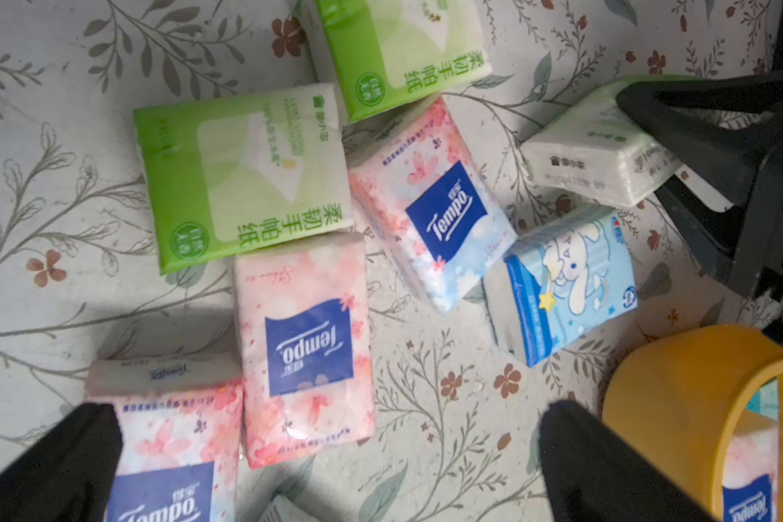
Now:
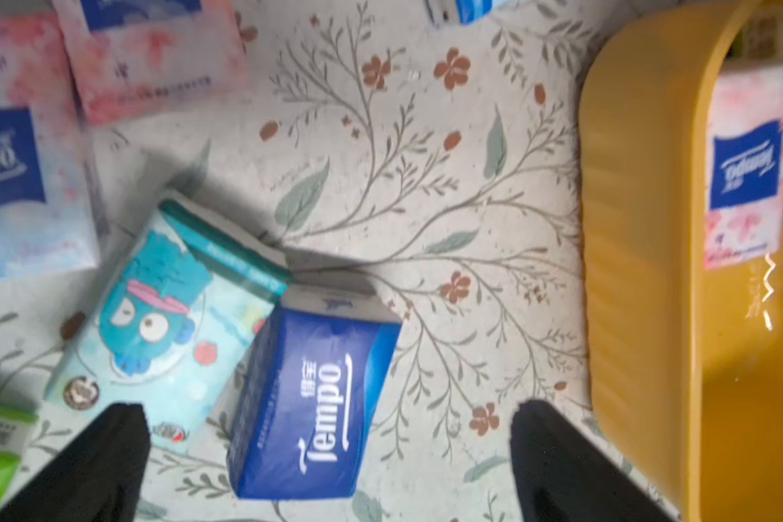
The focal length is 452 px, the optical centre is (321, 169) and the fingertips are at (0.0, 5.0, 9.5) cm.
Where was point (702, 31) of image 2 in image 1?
[712, 404]
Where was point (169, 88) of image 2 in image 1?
[319, 440]
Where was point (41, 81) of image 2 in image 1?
[226, 438]
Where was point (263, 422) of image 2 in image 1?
out of view
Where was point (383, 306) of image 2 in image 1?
out of view
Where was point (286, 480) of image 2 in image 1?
out of view
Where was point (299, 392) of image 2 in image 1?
out of view
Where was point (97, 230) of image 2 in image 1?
out of view
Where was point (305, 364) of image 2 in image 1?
out of view
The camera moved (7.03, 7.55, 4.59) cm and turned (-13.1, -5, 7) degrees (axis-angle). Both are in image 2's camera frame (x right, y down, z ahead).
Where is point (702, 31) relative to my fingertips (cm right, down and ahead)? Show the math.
In image 1: (712, 404)
Lens distortion: small, but non-square pixels can throw off triangulation
Depth by eye ≈ 15.7 cm
Right of the camera ≈ 13.3 cm
Down from the camera ≈ -4.5 cm
From the fingertips = (right, down, depth) − fingertips = (13.3, -4.5, 15.7) − (0.0, 5.0, 9.5) = (13.3, -9.5, 6.2) cm
Would the fingertips close on that exact spot? no
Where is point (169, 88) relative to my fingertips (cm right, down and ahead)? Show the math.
In image 1: (319, 440)
Lens distortion: small, but non-square pixels can throw off triangulation
Depth by eye ≈ 13.8 cm
Right of the camera ≈ -4.6 cm
Down from the camera ≈ -2.3 cm
From the fingertips = (right, down, depth) − fingertips = (-4.6, -2.3, 13.8) − (0.0, 5.0, 9.5) = (-4.6, -7.3, 4.3) cm
Would the fingertips close on that exact spot? no
